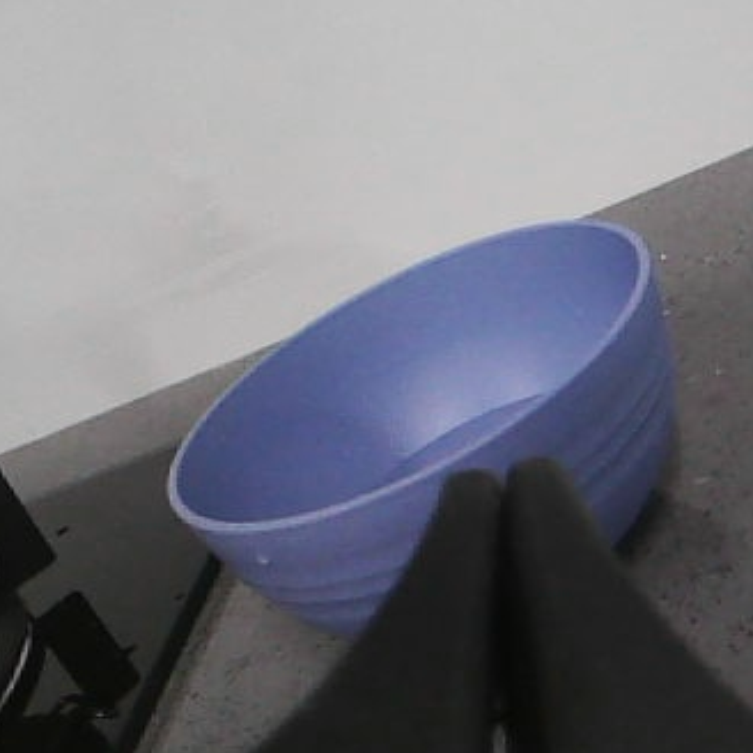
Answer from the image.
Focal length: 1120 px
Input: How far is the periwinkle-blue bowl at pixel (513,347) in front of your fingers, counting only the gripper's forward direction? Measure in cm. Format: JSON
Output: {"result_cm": 25.5}
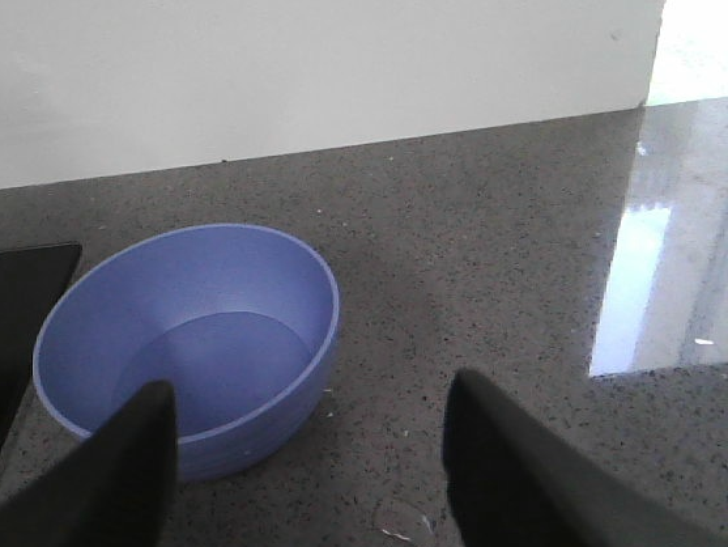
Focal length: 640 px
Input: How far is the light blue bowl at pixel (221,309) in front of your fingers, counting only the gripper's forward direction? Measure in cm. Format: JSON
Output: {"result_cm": 26.1}
